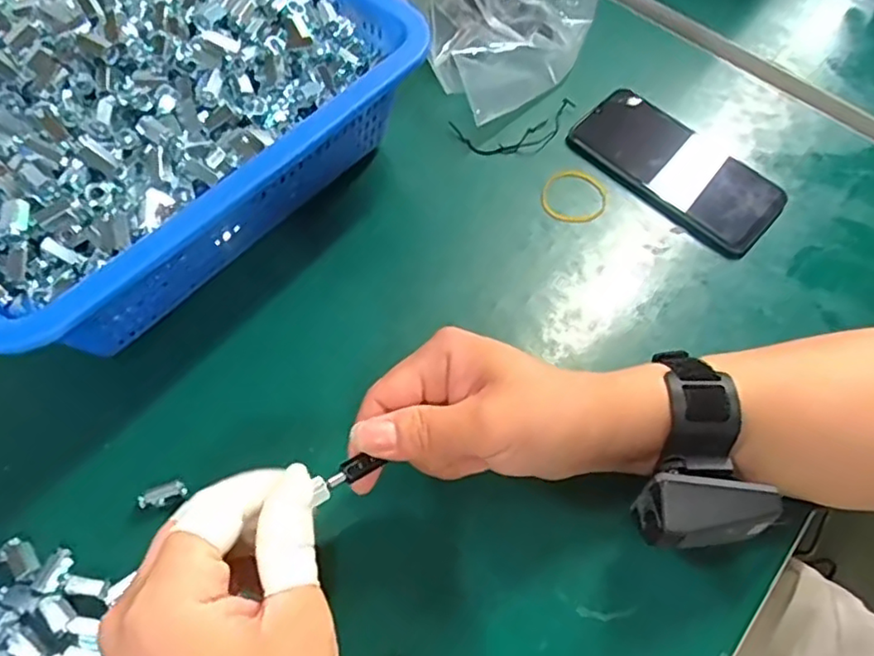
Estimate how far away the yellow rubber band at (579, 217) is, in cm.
45.3
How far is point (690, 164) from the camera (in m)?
0.45
